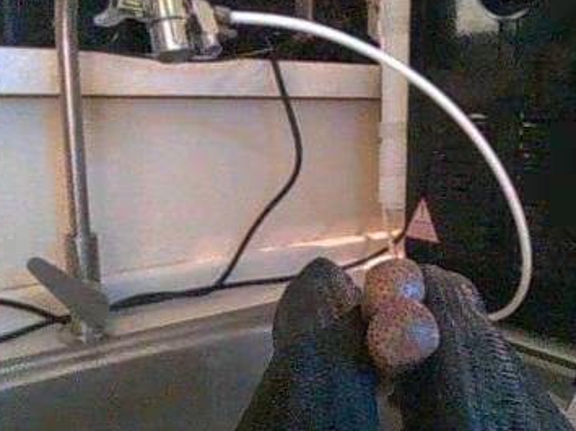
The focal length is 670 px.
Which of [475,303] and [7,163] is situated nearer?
[475,303]

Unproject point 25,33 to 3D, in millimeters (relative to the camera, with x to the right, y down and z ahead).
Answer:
(-234, -162, 606)

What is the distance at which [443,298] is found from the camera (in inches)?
3.33

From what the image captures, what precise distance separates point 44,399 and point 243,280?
243 mm

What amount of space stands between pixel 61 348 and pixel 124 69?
0.772ft

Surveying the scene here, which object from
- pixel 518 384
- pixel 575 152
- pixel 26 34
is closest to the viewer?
pixel 518 384

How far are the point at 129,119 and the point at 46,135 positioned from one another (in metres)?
0.073

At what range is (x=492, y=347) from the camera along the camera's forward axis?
0.240ft

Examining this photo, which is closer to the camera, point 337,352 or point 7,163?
point 337,352

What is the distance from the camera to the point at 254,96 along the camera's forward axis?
651 millimetres

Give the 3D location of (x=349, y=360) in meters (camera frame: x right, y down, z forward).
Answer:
(0.007, 0.017, 0.075)

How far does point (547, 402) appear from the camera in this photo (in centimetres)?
6.7

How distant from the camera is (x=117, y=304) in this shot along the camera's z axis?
60.2 cm

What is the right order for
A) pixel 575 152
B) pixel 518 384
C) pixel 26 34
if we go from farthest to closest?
pixel 26 34 > pixel 575 152 > pixel 518 384

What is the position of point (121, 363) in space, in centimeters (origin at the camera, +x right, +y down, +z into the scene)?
(-13.1, 11.8, 51.9)

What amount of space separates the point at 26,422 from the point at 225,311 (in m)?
0.201

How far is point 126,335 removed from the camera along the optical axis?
548 millimetres

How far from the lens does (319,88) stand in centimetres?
70.0

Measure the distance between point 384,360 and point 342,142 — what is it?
0.681 m

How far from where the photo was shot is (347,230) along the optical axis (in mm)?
770

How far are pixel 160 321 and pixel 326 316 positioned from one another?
1.738 ft

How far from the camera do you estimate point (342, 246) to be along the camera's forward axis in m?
0.751
